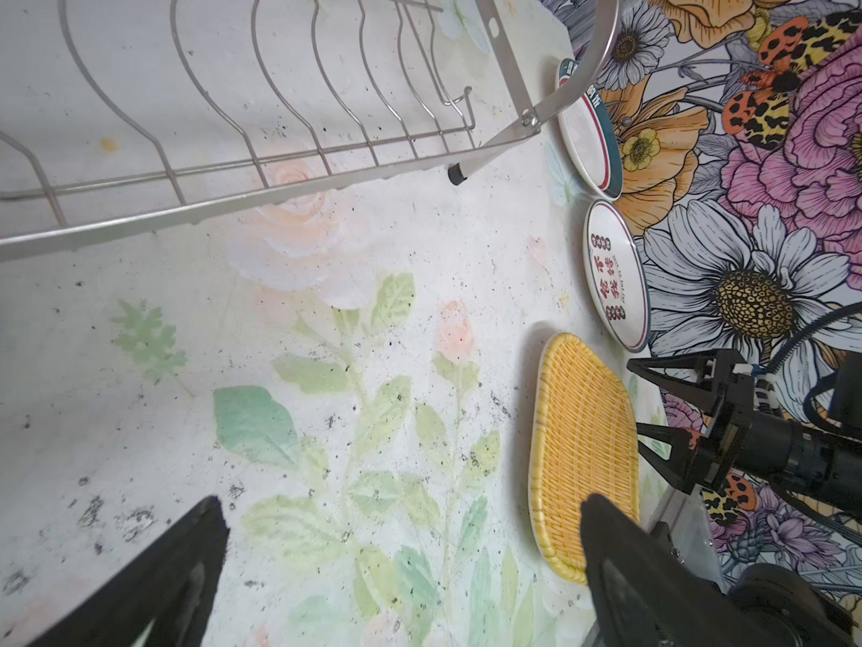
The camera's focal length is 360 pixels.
If this image were projected onto a see-through screen, is the dish rack seen at (237, 140) on the right or left for viewers behind the screen?
=> right
Stitching this image onto the left end of a panorama, would the dish rack seen at (237, 140) sit nearer the stitch line than the far edge?
=> no
